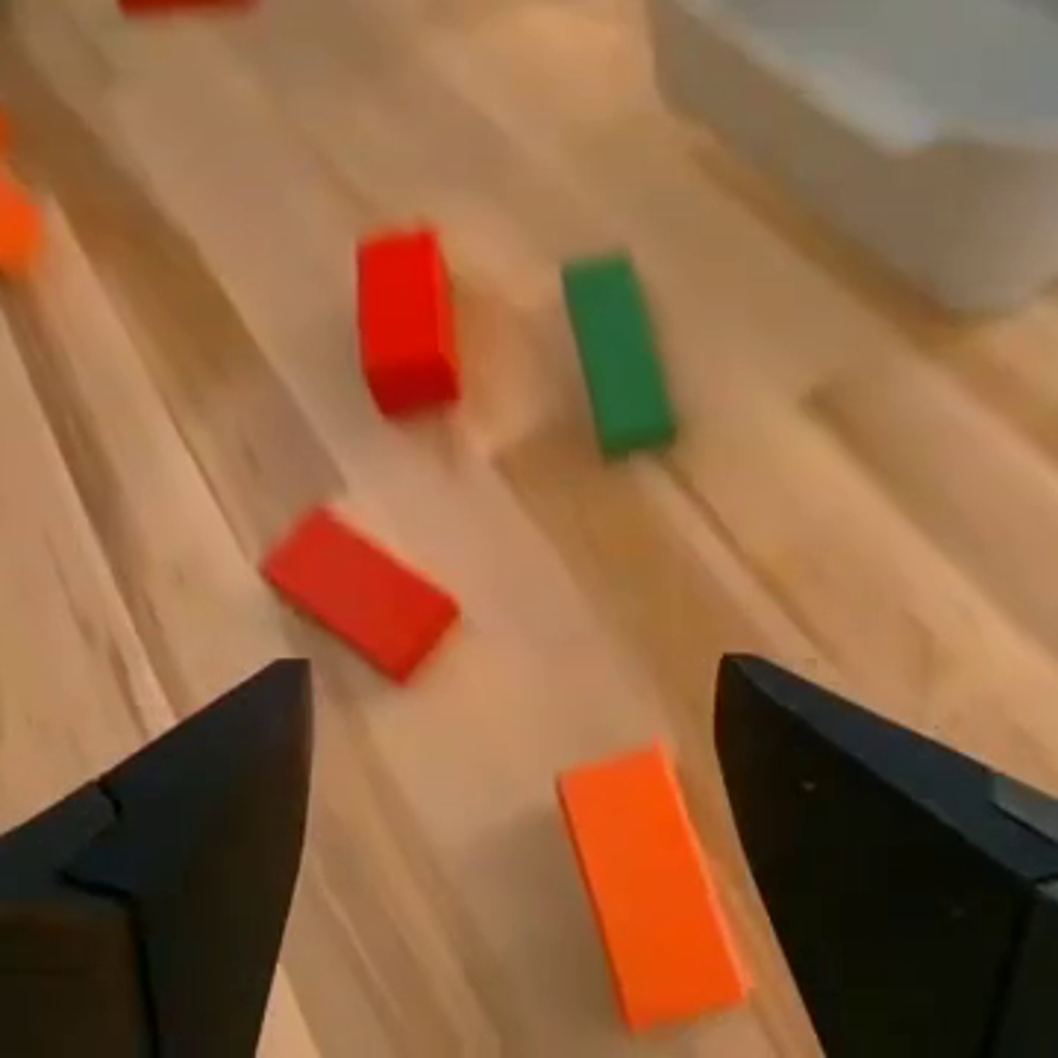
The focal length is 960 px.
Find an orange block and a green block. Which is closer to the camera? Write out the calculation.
Orange block: at (624, 806), depth ≈ 23.4 cm
Green block: at (630, 398), depth ≈ 30.7 cm
Depths: 23.4 < 30.7
Answer: orange block
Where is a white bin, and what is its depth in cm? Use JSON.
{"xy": [1000, 177], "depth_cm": 25.0}
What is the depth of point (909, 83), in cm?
35.6
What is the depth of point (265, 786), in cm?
8.5
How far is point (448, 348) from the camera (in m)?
0.329
